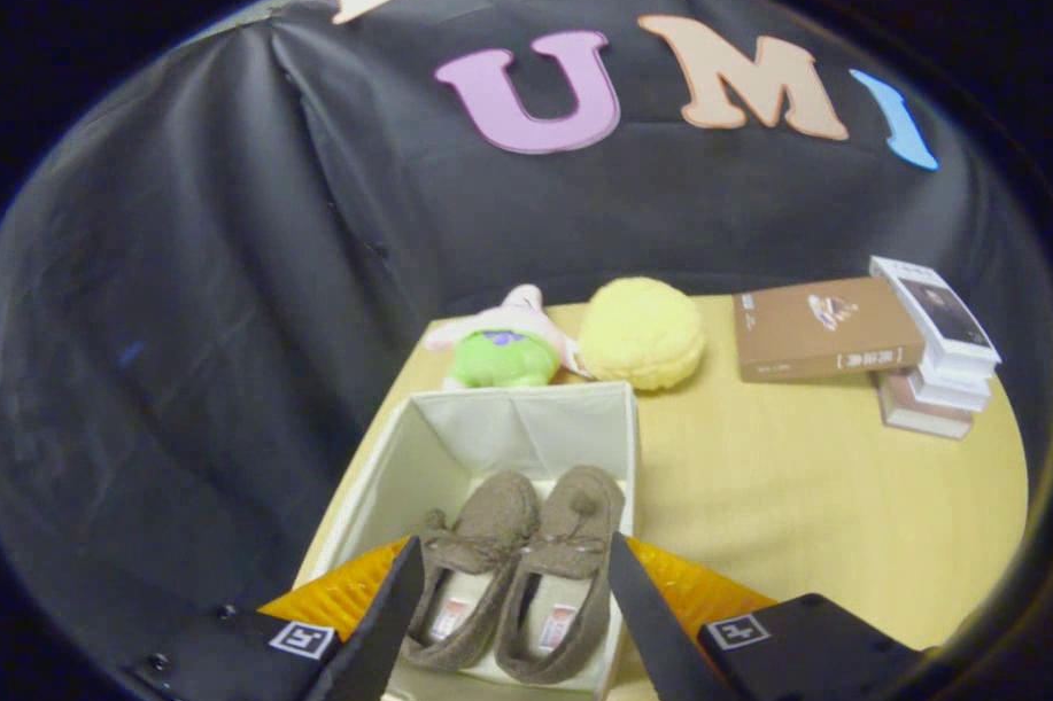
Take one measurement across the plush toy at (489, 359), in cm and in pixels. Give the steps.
Real span ≈ 17.2 cm
Opposite edges: (444, 380), (558, 328)
Span in the image = sqrt((558 - 444)^2 + (380 - 328)^2) = 125 px
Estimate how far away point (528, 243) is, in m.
0.71
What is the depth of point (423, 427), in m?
0.35
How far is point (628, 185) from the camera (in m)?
0.56
